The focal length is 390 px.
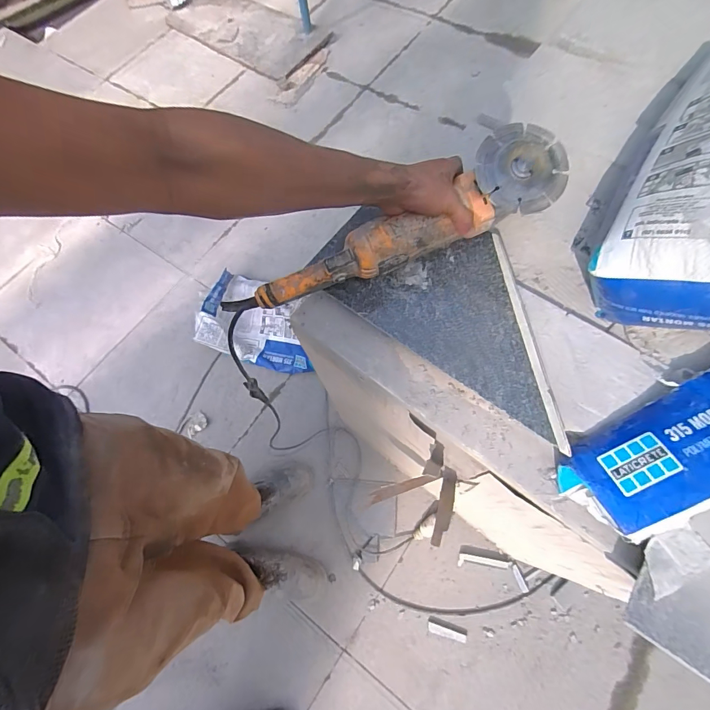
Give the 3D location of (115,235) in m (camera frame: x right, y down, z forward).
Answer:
(-0.980, -0.488, 1.588)

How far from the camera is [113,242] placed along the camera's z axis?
5.168 ft

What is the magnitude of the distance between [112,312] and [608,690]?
1871 millimetres

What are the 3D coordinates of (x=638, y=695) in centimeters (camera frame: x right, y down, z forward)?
(67.1, 80.4, 91.8)

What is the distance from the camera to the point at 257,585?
908mm

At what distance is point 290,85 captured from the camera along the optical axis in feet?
5.952

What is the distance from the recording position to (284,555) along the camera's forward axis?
1.063 meters

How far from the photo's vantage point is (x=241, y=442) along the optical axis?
1229 millimetres

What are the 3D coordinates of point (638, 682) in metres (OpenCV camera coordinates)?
(0.677, 0.781, 0.927)

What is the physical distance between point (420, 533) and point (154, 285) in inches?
50.08

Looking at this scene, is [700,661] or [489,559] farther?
[489,559]

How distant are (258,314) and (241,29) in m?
1.803

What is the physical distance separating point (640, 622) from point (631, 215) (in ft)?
1.322

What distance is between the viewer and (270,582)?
0.993 m

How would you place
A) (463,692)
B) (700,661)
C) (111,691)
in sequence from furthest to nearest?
(463,692), (111,691), (700,661)

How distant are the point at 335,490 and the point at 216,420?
1.474ft

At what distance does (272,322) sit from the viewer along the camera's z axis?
4.339 feet

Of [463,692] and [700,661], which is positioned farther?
[463,692]

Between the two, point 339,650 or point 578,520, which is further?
point 339,650

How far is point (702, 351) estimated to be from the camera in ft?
1.493

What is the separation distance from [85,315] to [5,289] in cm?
40.7

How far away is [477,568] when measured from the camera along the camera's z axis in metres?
1.041

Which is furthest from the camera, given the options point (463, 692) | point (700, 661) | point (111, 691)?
point (463, 692)
